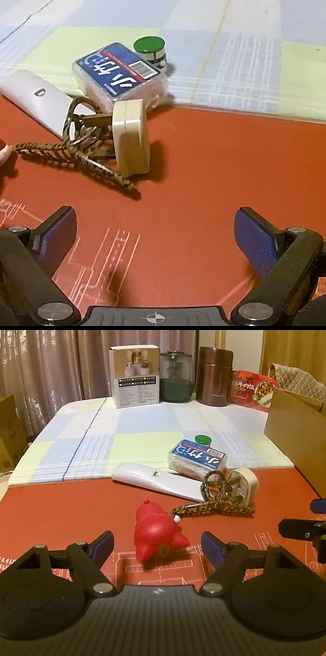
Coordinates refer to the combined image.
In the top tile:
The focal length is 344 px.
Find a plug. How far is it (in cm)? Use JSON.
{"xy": [129, 138], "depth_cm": 21.9}
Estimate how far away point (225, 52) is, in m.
0.35
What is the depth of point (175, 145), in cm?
26.5
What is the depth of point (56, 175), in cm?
25.3
